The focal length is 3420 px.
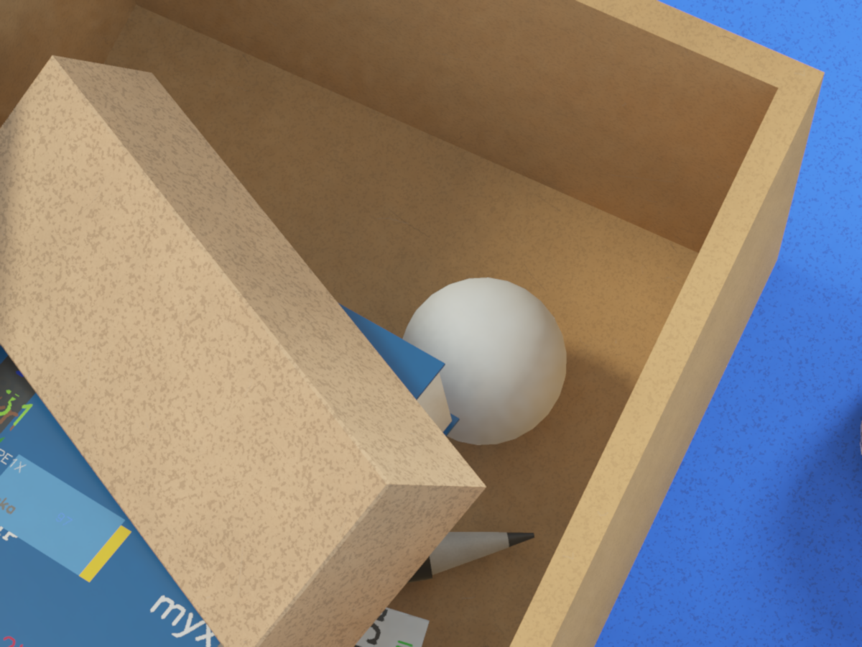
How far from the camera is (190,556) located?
1.022 m

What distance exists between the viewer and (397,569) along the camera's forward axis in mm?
1024

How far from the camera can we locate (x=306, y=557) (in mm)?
997

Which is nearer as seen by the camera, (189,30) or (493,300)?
(493,300)

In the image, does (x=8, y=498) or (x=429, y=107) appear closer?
(x=8, y=498)

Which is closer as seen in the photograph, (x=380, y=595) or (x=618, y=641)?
(x=380, y=595)

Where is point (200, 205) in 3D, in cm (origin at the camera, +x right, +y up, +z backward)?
(-7.1, 3.6, -104.9)

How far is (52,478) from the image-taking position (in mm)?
1056

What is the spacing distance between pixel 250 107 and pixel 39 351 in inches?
7.62

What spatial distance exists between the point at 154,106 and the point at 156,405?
0.352ft

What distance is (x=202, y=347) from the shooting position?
1024 millimetres

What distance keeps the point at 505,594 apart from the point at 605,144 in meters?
0.157

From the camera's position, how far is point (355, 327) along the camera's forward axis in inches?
41.37

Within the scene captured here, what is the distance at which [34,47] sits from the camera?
114.5 centimetres

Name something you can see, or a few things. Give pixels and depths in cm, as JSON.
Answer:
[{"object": "ball", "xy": [492, 356], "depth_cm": 113.4}]

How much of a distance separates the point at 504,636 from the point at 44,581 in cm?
19.2

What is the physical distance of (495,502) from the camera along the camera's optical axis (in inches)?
46.39

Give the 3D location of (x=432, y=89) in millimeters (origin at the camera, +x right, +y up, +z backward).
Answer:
(0, 81, -1181)
